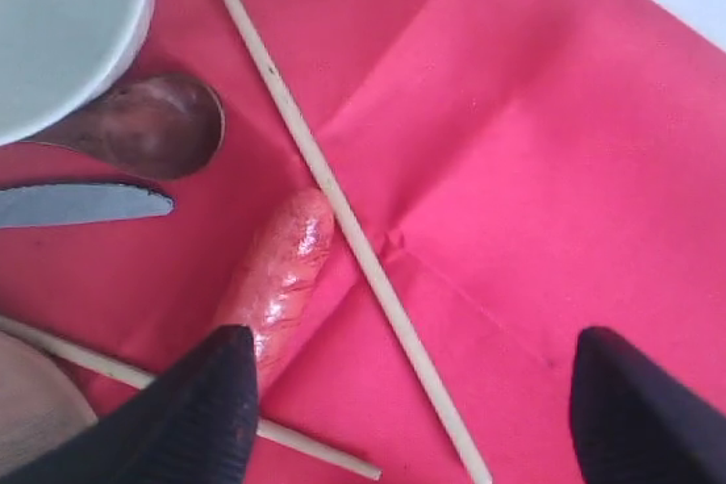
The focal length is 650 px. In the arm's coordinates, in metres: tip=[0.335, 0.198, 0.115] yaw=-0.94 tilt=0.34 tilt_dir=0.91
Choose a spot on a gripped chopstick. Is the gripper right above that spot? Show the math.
Gripped chopstick: pixel (397, 317)
Going straight down, the gripper lands at: (441, 270)
Gap right in the image ≈ -0.017 m
Gap up in the image ≈ -0.018 m
Image right, in the arm's axes = (cos(yaw), sin(yaw)) = (cos(-0.94), sin(-0.94)) = (0.590, -0.808)
Image up, in the arm's axes = (-sin(yaw), cos(yaw)) = (0.808, 0.590)
Move = gap right × image right + gap up × image up = -0.017 × (0.590, -0.808) + (-0.018) × (0.808, 0.590) = (-0.025, 0.003) m
New position = tip + move = (0.335, 0.198) + (-0.025, 0.003) = (0.310, 0.201) m
Distance to move = √((-0.025)² + 0.003²) = 0.025 m
Lined up (within 0.02 m)? 0.025 ≥ 0.02, so no
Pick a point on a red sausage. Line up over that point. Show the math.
Red sausage: pixel (272, 283)
Going straight down, the gripper lands at: (441, 270)
Gap right in the image ≈ -0.058 m
Gap up in the image ≈ -0.003 m
Image right, in the arm's axes = (cos(yaw), sin(yaw)) = (cos(-0.94), sin(-0.94)) = (0.590, -0.808)
Image up, in the arm's axes = (-sin(yaw), cos(yaw)) = (0.808, 0.590)
Move = gap right × image right + gap up × image up = -0.058 × (0.590, -0.808) + (-0.003) × (0.808, 0.590) = (-0.037, 0.045) m
New position = tip + move = (0.335, 0.198) + (-0.037, 0.045) = (0.298, 0.243) m
Distance to move = √((-0.037)² + 0.045²) = 0.058 m
Lined up already (within 0.02 m)? 0.058 ≥ 0.02, so no
